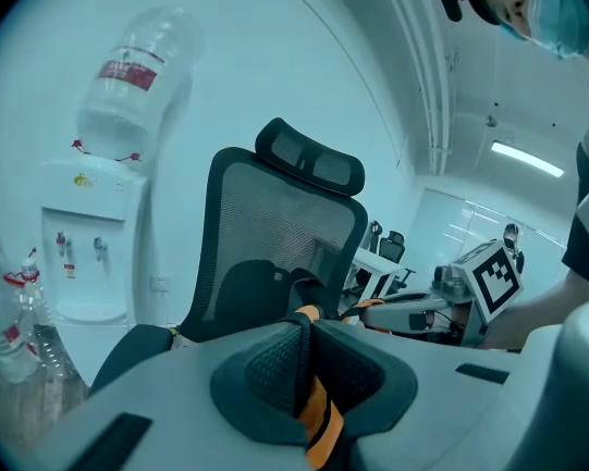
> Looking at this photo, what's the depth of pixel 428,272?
2.63 m
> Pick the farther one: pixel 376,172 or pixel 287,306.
Pixel 376,172
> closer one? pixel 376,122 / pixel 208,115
Pixel 208,115
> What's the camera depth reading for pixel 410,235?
2.94 m
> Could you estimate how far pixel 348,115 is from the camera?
1.12 m
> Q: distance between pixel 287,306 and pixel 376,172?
1.82 m
